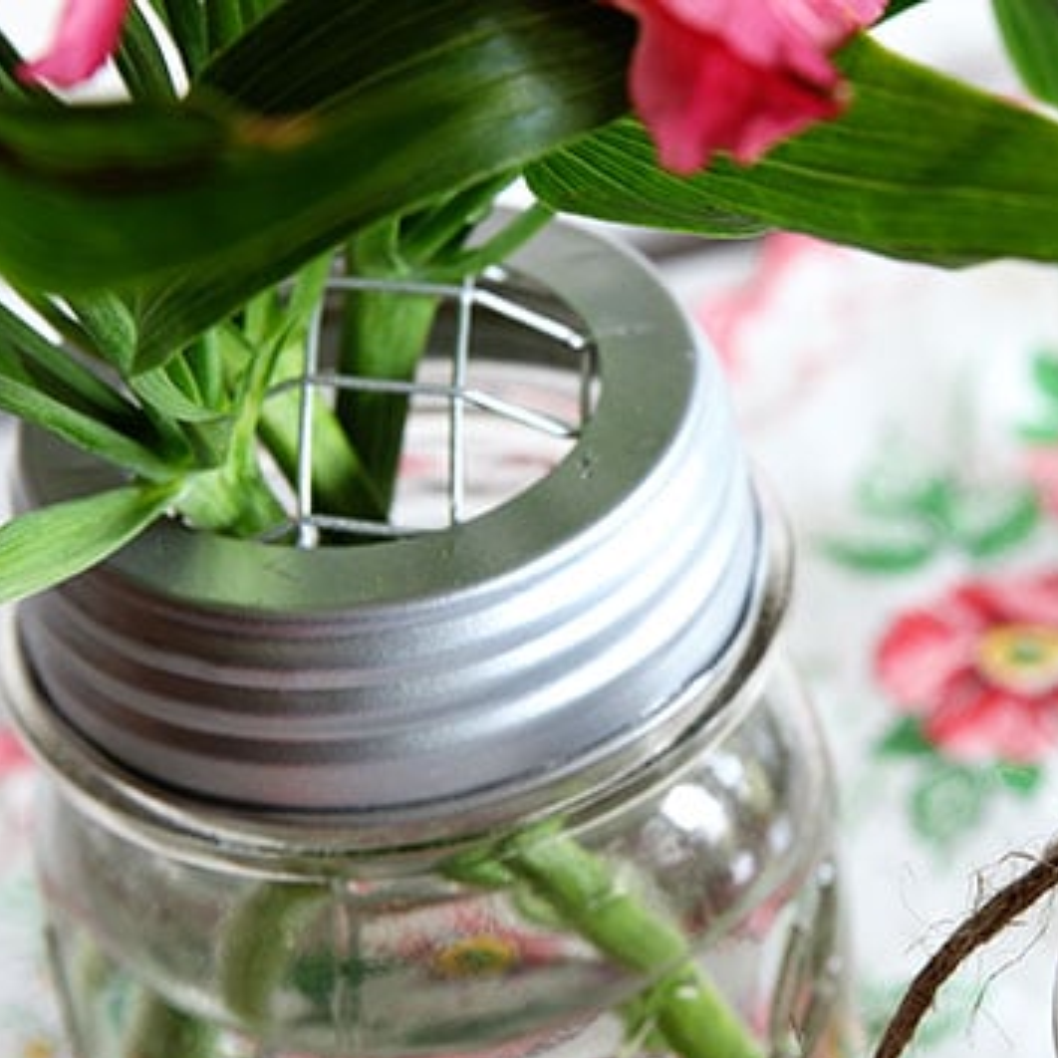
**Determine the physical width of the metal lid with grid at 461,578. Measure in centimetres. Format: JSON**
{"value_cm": 7.0}

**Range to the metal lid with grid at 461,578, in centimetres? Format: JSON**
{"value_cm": 44.4}

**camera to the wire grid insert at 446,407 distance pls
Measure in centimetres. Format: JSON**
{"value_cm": 50.5}

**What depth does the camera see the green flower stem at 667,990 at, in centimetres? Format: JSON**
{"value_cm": 48.7}

